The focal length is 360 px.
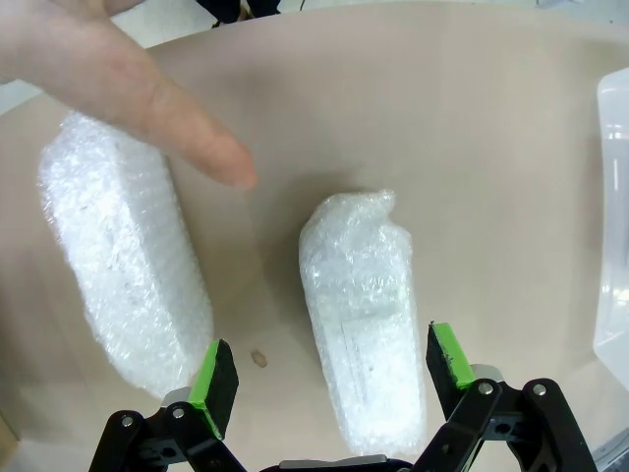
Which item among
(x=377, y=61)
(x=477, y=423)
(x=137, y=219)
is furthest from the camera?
(x=377, y=61)

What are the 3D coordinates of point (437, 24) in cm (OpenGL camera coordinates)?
(8.9, 15.5, -21.2)

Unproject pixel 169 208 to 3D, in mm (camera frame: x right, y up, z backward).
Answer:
(-89, 19, -207)

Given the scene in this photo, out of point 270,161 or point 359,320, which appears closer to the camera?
point 359,320

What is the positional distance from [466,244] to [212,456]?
232 millimetres

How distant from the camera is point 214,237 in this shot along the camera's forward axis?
0.783 ft

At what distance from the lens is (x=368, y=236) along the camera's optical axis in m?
0.163

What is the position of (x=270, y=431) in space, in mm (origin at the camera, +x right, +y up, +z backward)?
(-38, -169, -284)

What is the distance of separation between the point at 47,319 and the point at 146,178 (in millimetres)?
186

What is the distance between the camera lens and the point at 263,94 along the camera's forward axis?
0.218 m

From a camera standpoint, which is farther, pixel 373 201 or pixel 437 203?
pixel 437 203

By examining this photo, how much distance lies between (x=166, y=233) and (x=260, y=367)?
0.440 feet

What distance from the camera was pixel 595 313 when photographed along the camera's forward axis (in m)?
0.284

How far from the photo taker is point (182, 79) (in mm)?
211

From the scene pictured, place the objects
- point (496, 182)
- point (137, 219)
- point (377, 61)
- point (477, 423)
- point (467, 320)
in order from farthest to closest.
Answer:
1. point (467, 320)
2. point (496, 182)
3. point (377, 61)
4. point (137, 219)
5. point (477, 423)

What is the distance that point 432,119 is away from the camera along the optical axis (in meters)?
0.229

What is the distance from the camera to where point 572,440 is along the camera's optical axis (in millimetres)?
63

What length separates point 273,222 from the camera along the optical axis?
0.239m

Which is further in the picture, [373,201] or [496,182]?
[496,182]

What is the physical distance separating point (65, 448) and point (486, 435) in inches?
16.88

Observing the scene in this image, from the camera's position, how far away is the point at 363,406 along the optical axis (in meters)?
0.190

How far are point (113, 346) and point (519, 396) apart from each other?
0.631 feet

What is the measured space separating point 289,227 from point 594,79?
0.305 m
